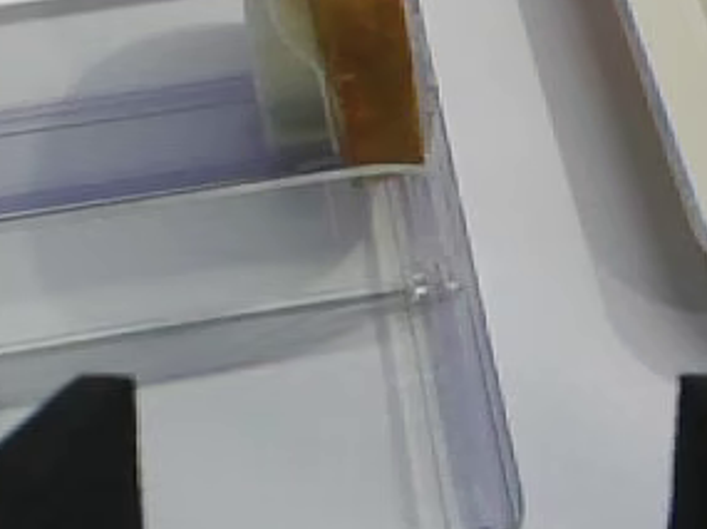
estimated depth of the spot at 549,209 = 12.9 inches
estimated depth of the spot at 231,418 = 12.1 inches
estimated depth of the spot at 432,50 = 13.8 inches
estimated depth of the spot at 671,3 = 13.5 inches
estimated depth of the spot at 289,68 = 11.6 inches
estimated depth of the spot at 182,3 = 14.5 inches
the spot at 554,252 z-depth = 12.6 inches
